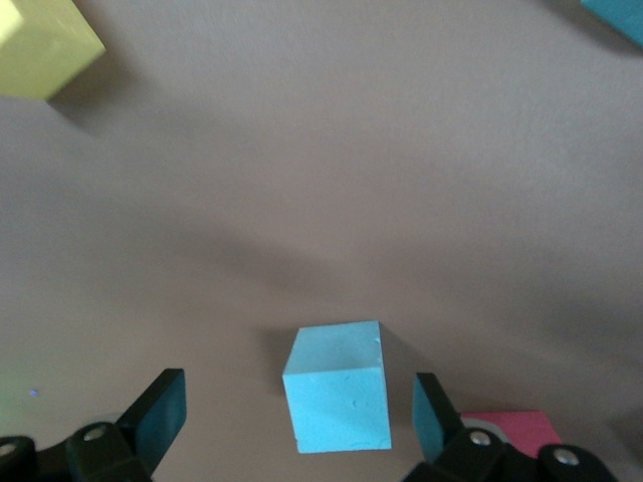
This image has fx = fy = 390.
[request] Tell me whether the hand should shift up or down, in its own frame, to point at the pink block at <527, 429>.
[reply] In gripper coordinates, pointing straight at the pink block at <527, 429> requires the gripper to move down.
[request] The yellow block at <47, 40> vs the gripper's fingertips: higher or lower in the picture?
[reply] In the picture, the yellow block at <47, 40> appears higher than the gripper's fingertips.
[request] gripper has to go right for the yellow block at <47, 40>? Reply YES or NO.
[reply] NO
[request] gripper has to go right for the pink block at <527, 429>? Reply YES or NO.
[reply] YES
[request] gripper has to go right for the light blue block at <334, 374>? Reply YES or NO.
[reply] YES
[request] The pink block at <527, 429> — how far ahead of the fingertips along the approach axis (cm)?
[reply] 10.3 centimeters ahead.
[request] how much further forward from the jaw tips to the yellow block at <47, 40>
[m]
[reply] It's 0.058 meters.
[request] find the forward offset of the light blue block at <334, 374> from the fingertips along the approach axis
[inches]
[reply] Roughly 2.4 inches.
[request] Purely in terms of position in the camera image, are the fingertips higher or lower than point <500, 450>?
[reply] In the camera image, the fingertips appear higher than point <500, 450>.
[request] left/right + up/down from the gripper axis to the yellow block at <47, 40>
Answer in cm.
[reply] Shift 13.9 centimeters to the left and 16.8 centimeters up.
